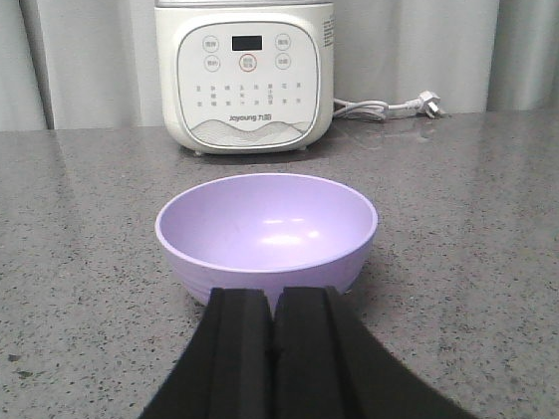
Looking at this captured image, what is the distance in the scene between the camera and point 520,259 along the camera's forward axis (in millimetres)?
361

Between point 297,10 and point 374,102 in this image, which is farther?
point 374,102

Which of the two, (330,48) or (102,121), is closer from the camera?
(330,48)

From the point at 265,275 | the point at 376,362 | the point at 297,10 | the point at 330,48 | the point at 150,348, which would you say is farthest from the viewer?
the point at 330,48

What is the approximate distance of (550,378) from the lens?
0.256 metres

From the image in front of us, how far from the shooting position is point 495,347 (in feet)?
0.911

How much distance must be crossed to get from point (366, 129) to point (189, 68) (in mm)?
268

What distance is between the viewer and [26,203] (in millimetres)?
469

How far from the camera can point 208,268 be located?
250mm

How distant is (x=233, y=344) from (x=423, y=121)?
659mm

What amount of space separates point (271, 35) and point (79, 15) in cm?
30.9

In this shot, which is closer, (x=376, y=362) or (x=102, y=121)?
(x=376, y=362)

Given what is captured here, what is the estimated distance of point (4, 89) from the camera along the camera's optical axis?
2.231 ft

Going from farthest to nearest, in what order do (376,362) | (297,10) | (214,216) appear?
1. (297,10)
2. (214,216)
3. (376,362)

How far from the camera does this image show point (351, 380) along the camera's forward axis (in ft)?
0.258

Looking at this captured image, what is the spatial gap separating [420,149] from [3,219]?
44.5cm

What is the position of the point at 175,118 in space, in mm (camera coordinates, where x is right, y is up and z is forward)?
(-114, 100, 543)

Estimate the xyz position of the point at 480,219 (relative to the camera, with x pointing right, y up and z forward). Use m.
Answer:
(0.168, -0.008, 0.418)

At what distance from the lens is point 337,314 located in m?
0.101

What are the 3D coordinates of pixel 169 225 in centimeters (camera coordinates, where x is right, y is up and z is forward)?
(-6.8, -1.0, 31.0)

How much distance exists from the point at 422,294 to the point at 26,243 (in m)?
0.306

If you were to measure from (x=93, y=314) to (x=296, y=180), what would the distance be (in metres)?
0.163

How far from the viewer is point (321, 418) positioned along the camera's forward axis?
0.075m
